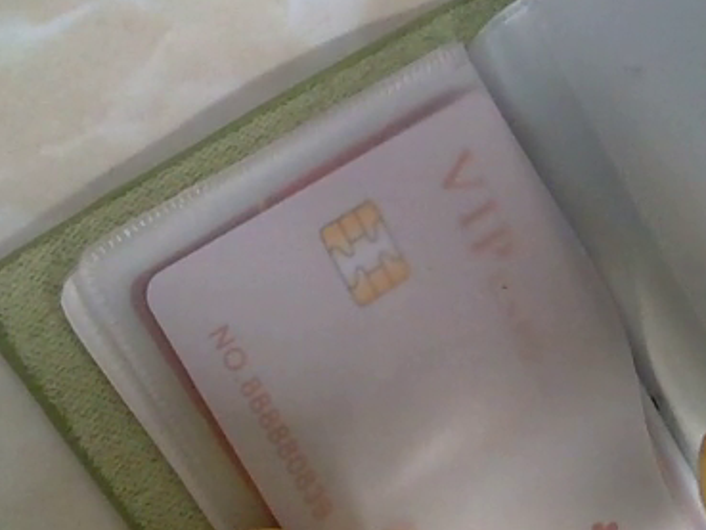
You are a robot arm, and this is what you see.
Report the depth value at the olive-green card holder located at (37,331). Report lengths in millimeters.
The depth is 86 mm.
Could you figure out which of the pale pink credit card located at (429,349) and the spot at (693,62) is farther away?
The spot at (693,62) is deeper.
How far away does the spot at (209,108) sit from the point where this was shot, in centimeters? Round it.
That's 10 cm.
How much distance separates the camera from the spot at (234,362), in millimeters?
About 91 mm.
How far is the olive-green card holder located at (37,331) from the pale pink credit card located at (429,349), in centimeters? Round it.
About 5 cm, straight-line.
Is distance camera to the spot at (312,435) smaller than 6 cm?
No.
